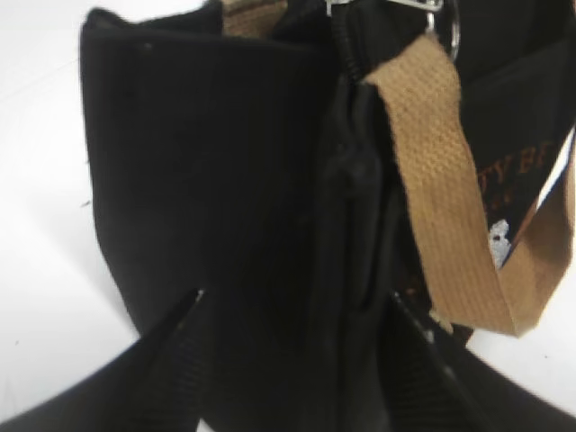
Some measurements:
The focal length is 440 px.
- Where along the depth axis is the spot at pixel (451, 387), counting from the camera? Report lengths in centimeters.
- Approximately 7.4 centimeters
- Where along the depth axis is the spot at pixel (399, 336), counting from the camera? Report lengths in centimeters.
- Approximately 10.0 centimeters
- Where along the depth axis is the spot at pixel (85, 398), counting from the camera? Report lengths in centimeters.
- Approximately 6.9 centimeters
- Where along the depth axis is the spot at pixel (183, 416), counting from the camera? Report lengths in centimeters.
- Approximately 9.2 centimeters
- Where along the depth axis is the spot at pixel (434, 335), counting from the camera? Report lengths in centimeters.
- Approximately 9.2 centimeters
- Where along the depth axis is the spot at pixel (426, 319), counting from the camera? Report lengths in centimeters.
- Approximately 9.9 centimeters
